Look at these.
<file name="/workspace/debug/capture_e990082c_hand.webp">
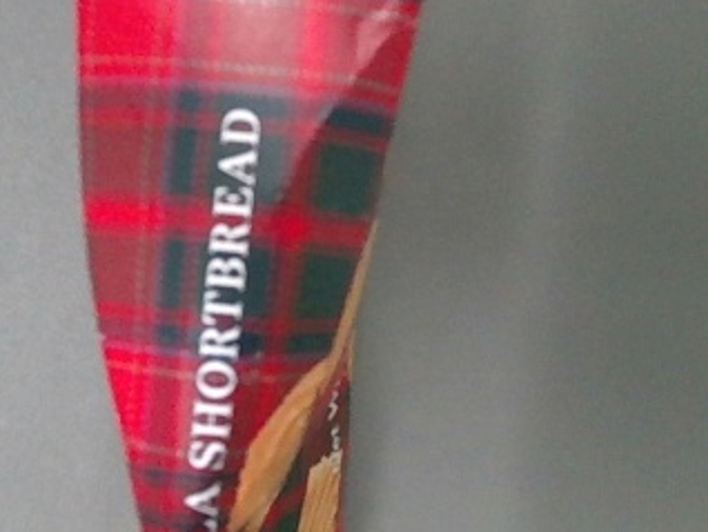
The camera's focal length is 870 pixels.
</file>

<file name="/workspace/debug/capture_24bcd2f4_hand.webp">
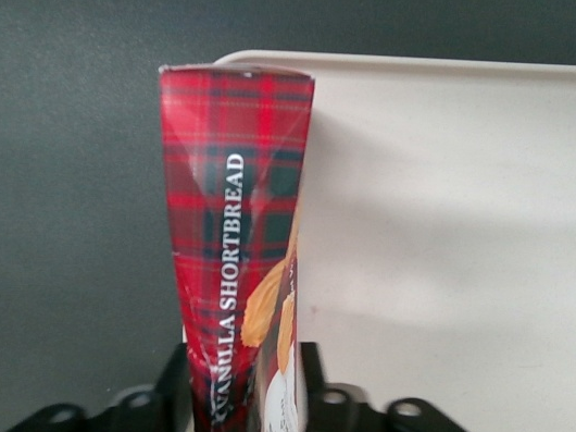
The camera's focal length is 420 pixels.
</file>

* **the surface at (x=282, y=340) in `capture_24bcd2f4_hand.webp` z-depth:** 5.3 in
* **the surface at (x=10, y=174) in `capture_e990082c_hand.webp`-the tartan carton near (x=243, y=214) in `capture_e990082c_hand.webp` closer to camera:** the tartan carton near (x=243, y=214) in `capture_e990082c_hand.webp`
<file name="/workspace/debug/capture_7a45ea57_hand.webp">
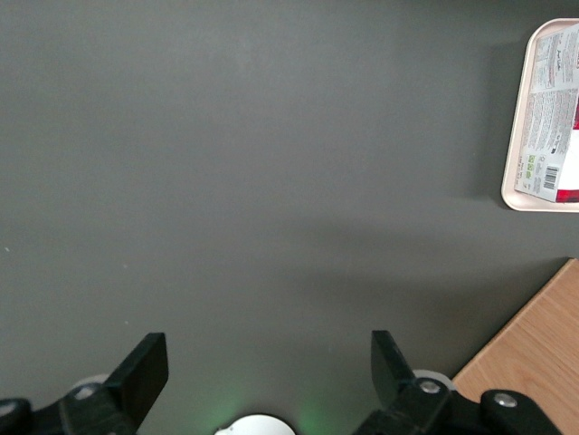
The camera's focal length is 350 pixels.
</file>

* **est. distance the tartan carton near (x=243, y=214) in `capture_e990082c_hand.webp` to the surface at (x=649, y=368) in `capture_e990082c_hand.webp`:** 12.4 in
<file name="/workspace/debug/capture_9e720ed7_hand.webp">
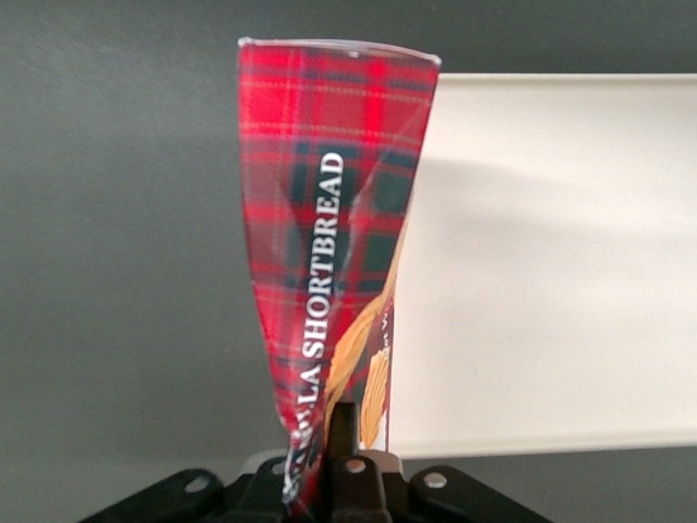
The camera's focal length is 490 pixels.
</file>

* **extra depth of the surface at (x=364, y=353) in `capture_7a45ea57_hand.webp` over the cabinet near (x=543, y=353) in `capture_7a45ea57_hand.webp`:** 4.8 in
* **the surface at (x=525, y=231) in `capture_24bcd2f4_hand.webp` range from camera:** 9.0 in
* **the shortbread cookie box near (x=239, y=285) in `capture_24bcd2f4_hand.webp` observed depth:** 4.3 in
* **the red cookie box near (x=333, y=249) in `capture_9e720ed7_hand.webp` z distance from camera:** 3.9 in
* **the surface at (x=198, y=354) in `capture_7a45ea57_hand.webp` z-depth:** 25.6 in
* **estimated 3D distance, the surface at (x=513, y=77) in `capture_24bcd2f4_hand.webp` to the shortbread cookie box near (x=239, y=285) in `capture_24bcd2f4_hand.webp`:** 7.4 in
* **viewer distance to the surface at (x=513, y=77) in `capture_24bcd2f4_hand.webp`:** 8.5 in
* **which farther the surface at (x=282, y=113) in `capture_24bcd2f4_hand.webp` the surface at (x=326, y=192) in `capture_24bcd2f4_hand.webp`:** the surface at (x=326, y=192) in `capture_24bcd2f4_hand.webp`
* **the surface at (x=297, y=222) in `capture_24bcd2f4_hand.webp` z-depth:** 4.8 in
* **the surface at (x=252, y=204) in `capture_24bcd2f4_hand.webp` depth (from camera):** 4.2 in
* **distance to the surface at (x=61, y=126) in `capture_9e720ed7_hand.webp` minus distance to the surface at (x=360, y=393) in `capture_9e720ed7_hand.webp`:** 6.2 in
